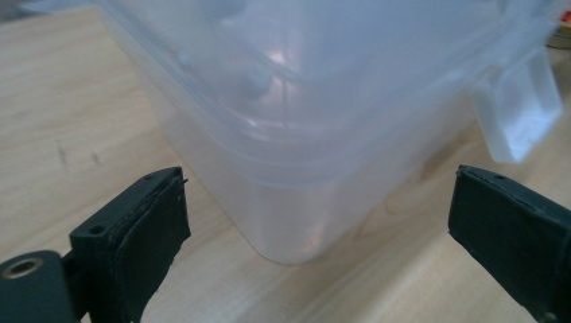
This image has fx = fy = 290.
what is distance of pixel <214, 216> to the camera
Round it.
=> 0.19 m from the camera.
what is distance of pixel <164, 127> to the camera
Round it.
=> 0.24 m from the camera.
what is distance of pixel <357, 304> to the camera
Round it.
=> 0.16 m from the camera.
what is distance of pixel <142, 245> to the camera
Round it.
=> 0.07 m from the camera.
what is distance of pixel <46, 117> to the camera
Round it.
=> 0.25 m from the camera.
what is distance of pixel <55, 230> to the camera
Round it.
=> 0.19 m from the camera.
